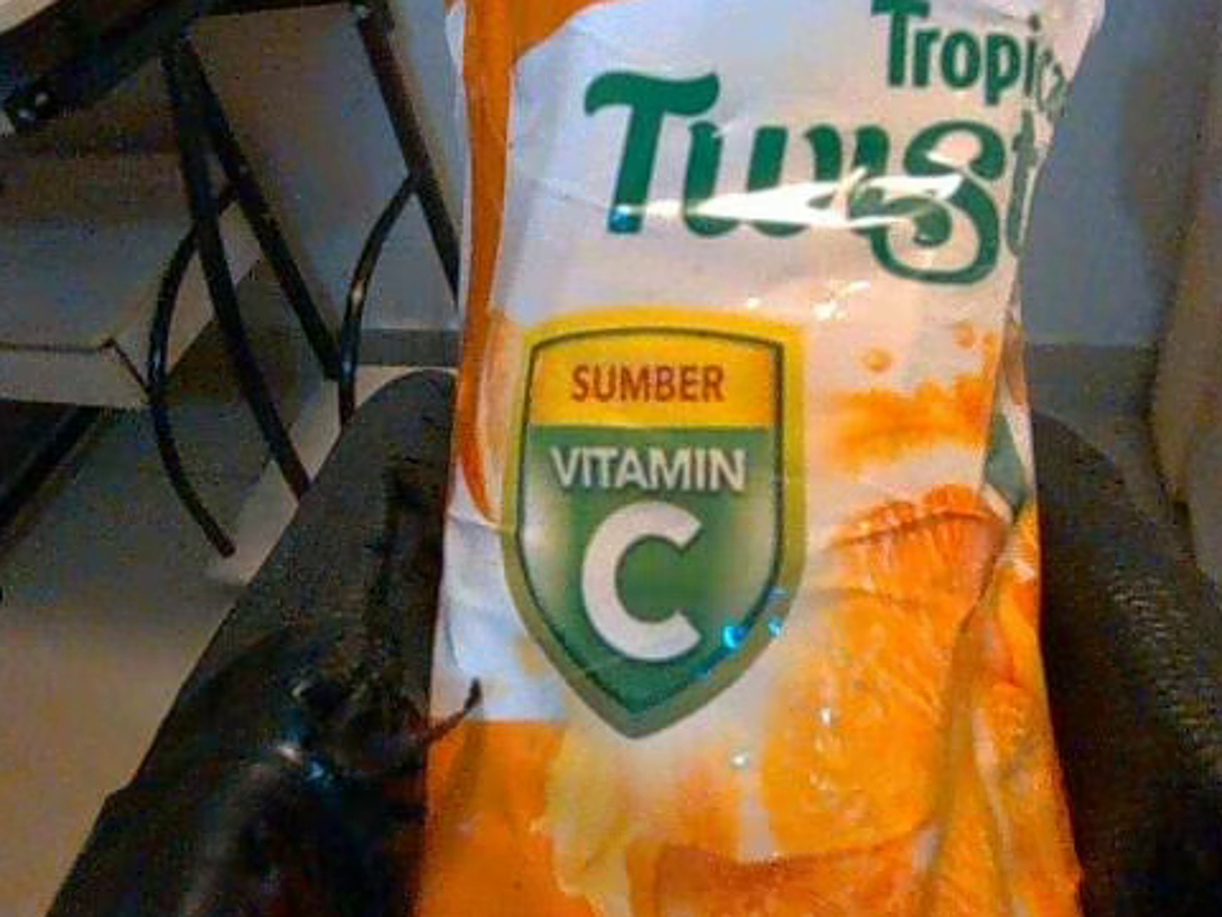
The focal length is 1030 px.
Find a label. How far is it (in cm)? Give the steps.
Pixel: (658, 462)
Edge pixels: (654, 312), (654, 732)
Size in pixels = 732 - 312 = 420 px
Physical size ~ 2.4 cm
Distance = focal length * physical size / size in pixels = 1030 * 2.4 / 420 = 5.9 cm
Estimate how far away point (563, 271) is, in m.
0.06
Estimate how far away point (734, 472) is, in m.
0.06
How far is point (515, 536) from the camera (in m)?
0.06
